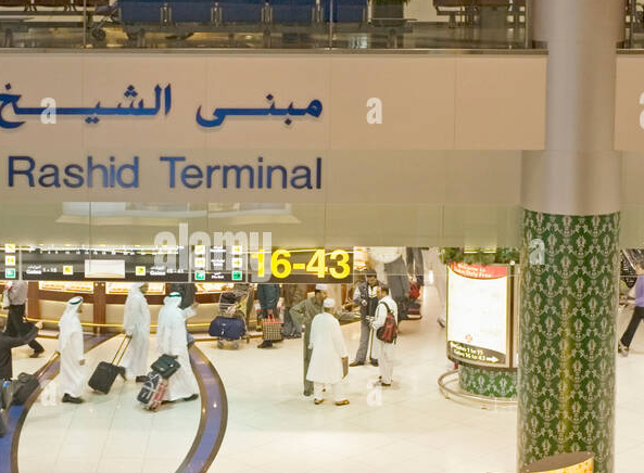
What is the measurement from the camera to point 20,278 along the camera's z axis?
1431 centimetres

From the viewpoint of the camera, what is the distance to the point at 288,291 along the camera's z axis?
20.5 metres

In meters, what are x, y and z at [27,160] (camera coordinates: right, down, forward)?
(-2.51, -0.66, 13.25)

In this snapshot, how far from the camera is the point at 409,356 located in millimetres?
18652

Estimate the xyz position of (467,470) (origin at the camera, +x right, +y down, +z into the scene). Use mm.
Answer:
(1289, 2076, 13907)

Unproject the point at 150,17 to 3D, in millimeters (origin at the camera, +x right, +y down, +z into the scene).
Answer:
(-1421, -1810, 12952)

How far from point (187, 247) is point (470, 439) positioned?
339 centimetres

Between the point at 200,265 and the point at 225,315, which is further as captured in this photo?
the point at 225,315

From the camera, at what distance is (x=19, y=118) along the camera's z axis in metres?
12.8

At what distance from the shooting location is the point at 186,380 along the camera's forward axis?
16.6 m

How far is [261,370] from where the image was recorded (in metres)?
18.0

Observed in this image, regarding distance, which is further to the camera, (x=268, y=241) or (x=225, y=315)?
(x=225, y=315)

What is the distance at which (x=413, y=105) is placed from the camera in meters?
12.8

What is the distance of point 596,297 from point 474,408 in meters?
3.59

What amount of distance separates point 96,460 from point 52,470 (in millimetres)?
498

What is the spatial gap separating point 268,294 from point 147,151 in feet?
21.6

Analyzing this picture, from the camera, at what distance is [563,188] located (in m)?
12.6

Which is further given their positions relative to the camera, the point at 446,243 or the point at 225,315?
the point at 225,315

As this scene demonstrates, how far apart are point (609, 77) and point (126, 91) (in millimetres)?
3884

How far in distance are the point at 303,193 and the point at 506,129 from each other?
71.8 inches

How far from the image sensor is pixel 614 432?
1407cm
